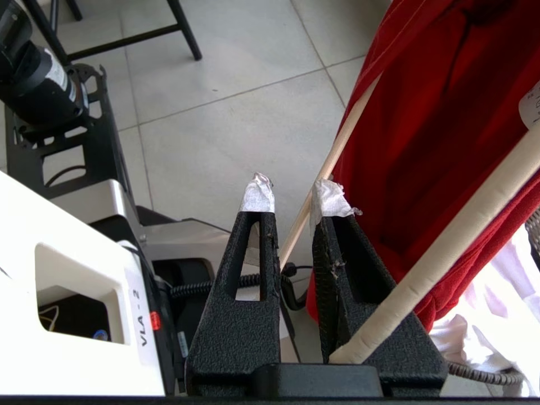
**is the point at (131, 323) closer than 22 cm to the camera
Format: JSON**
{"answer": false}

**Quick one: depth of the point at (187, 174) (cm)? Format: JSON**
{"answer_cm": 104.0}

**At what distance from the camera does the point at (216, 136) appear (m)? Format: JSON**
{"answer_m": 1.086}

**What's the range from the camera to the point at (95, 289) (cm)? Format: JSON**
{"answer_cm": 35.0}

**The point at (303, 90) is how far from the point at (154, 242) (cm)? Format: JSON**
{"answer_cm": 68.8}

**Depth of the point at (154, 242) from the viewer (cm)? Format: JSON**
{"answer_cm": 68.7}

